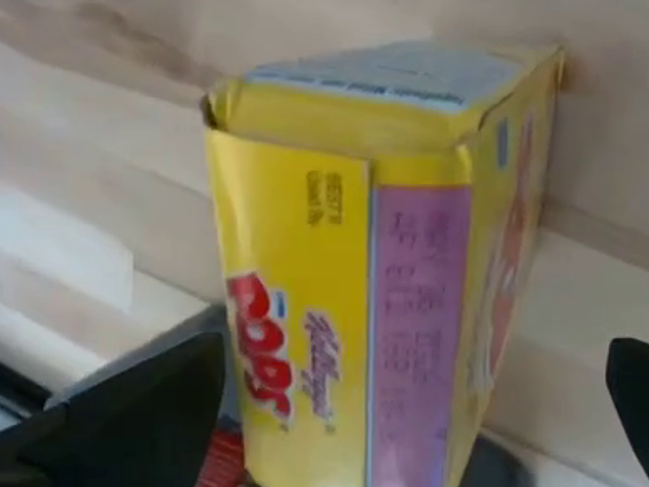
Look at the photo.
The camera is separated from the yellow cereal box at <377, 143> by 66 mm.
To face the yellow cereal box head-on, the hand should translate 9 mm left and 47 mm up.
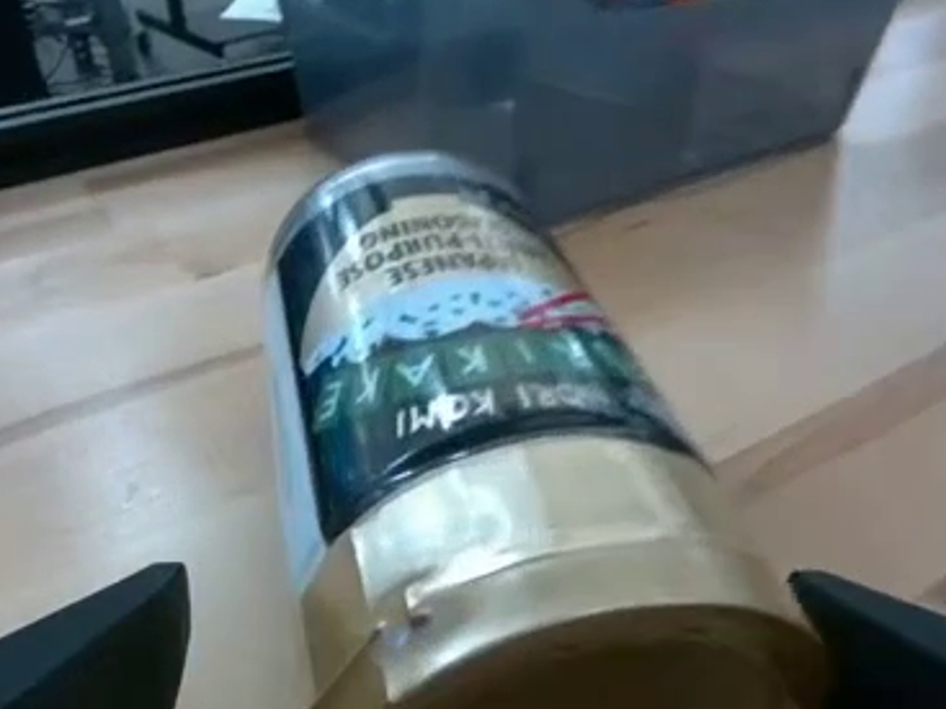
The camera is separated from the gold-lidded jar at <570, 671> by 79 mm.
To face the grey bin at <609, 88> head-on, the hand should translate 42 mm right and 72 mm up.
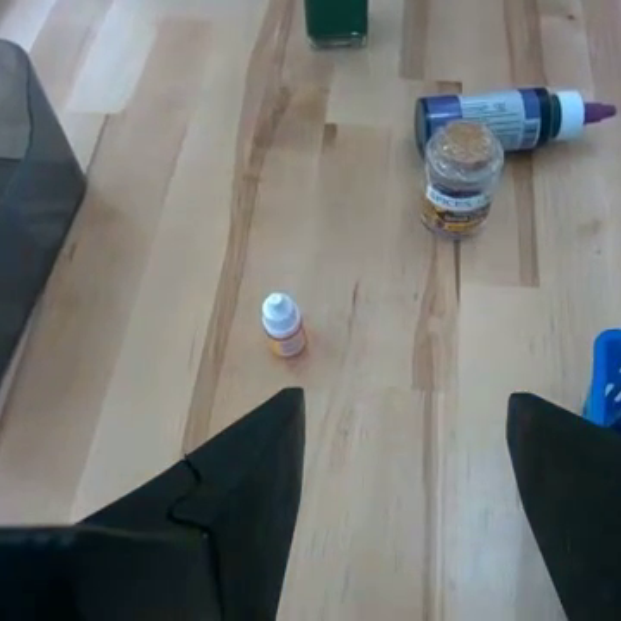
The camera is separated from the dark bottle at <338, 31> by 379 mm.
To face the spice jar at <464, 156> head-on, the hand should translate 42 mm right and 36 mm up.
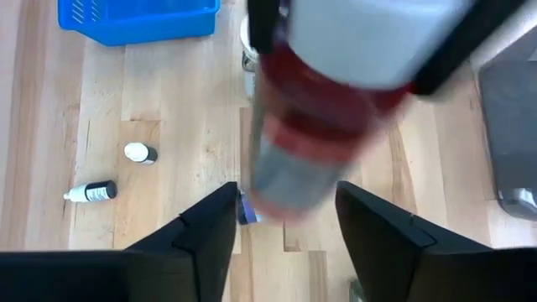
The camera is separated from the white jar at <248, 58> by 217 mm.
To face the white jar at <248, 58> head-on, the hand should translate 26 mm left and 48 mm up.
